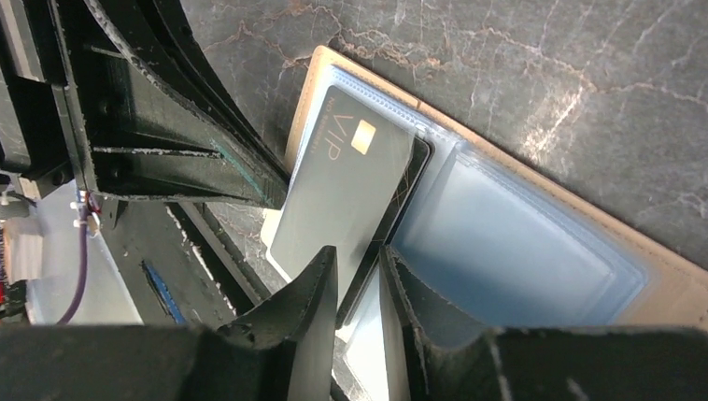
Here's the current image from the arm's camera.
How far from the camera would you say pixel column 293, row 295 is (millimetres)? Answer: ~94 mm
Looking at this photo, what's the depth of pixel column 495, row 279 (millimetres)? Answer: ~127 mm
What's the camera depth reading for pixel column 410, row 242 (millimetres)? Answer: ~147 mm
